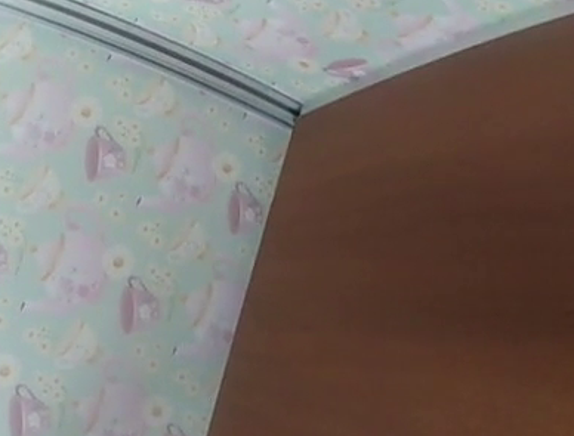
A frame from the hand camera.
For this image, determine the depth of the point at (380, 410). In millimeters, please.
Approximately 462 millimeters

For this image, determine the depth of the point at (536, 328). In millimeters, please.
Approximately 369 millimeters

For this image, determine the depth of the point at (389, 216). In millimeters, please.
Approximately 549 millimeters

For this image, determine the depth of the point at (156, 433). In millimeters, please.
Approximately 721 millimeters

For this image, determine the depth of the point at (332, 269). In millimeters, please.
Approximately 598 millimeters

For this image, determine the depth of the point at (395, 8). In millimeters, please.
Approximately 579 millimeters

